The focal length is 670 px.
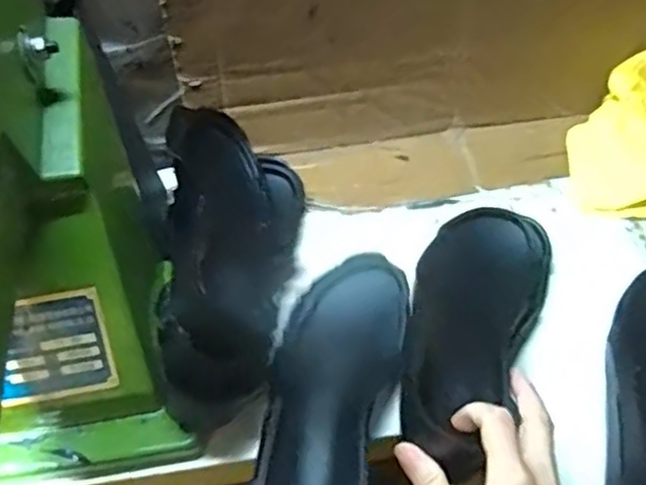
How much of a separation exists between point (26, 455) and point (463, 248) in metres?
0.375

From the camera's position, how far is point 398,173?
671 millimetres

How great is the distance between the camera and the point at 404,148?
0.698 meters

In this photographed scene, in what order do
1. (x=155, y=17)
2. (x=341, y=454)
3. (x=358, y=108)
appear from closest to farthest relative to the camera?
(x=341, y=454)
(x=155, y=17)
(x=358, y=108)

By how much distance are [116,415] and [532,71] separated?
50.9 centimetres

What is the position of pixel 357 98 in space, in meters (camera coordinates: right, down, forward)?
(0.035, -0.145, 0.676)

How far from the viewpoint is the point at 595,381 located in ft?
1.756

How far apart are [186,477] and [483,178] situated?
0.397 meters

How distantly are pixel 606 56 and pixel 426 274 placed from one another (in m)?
0.313

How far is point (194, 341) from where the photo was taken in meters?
0.453

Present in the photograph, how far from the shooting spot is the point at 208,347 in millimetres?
450

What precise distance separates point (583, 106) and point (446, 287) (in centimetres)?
29.3

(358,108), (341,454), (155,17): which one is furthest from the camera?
(358,108)

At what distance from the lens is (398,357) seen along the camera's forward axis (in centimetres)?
50.8

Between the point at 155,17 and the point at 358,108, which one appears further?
the point at 358,108

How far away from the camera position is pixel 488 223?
1.935 ft

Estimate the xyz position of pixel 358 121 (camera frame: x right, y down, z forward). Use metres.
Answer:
(0.037, -0.125, 0.692)

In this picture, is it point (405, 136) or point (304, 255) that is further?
point (405, 136)

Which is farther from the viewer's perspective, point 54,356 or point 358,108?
point 358,108

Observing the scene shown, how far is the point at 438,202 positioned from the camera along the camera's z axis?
65.1 cm

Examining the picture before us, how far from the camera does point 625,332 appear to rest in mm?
485

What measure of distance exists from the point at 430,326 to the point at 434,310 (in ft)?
0.048

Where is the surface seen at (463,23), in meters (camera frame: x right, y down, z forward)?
(0.133, -0.207, 0.639)
